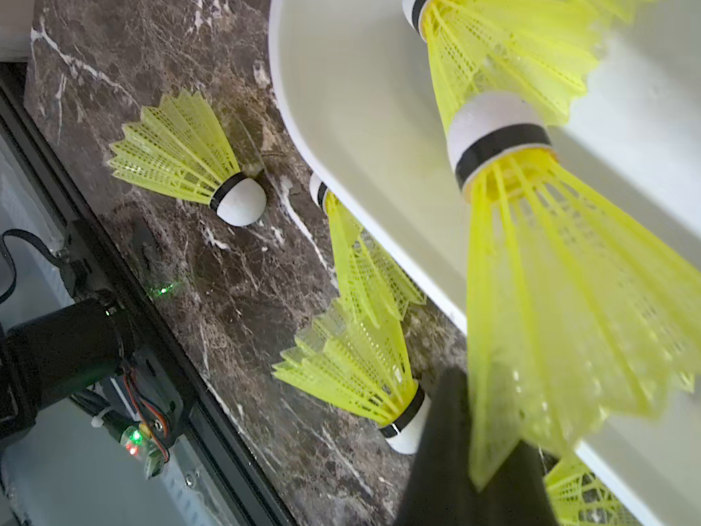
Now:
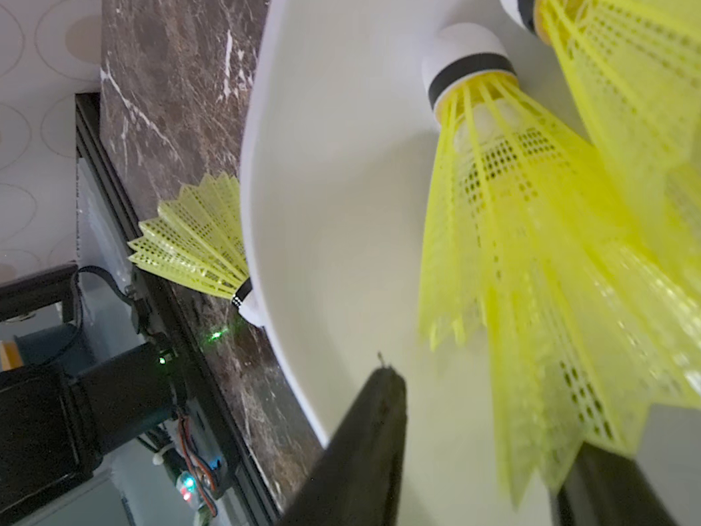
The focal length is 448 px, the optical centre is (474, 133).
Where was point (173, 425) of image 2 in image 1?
[118, 380]
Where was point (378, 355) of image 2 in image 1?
[377, 155]
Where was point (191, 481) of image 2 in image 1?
[138, 434]
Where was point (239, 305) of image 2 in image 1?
[217, 208]
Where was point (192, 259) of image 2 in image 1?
[173, 160]
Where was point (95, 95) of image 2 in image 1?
[16, 62]
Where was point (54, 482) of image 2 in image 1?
out of view
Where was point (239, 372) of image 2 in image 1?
[198, 304]
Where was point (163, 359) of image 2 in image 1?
[108, 311]
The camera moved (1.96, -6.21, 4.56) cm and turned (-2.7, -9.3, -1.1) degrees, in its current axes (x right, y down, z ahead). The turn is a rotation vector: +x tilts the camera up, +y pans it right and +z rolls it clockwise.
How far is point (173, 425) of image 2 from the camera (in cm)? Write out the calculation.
In image 1: (118, 380)
Lens distortion: small, but non-square pixels can throw off triangulation
Estimated depth: about 39.0 cm
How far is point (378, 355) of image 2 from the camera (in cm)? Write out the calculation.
In image 1: (377, 155)
Lens distortion: small, but non-square pixels can throw off triangulation
Estimated depth: about 13.2 cm
